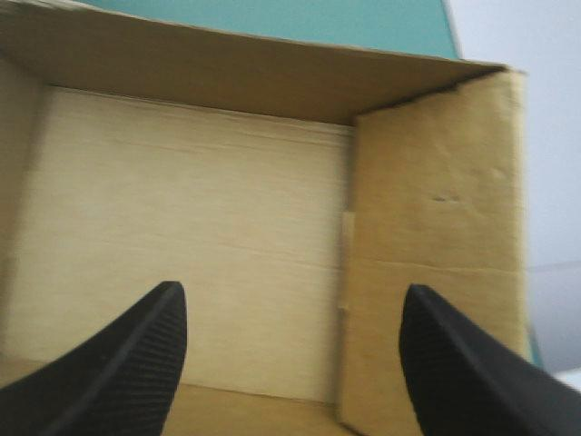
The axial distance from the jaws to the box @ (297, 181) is 18.8 cm.
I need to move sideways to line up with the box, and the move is 0.3 cm right.
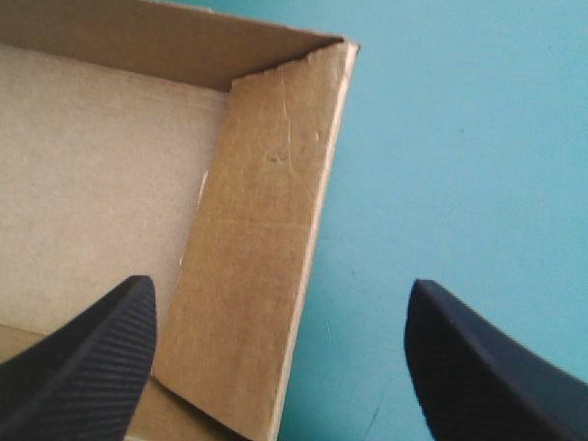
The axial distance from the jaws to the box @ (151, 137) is 20.8 cm.
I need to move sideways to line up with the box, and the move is 8.5 cm left.
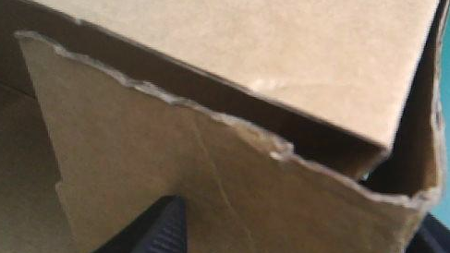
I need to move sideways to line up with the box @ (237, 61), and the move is 1.1 cm left.
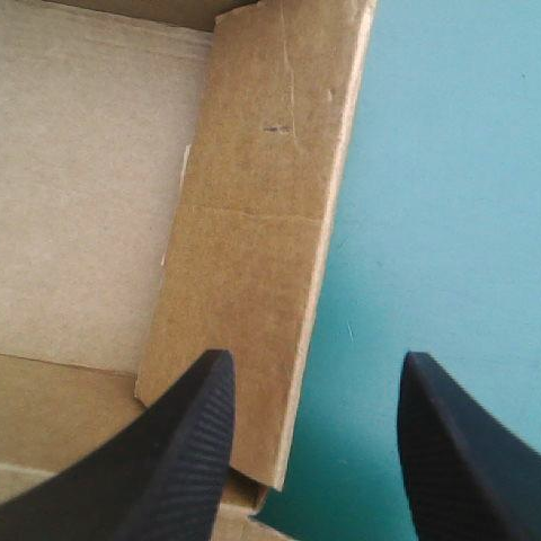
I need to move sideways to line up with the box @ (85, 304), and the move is 11.2 cm left.
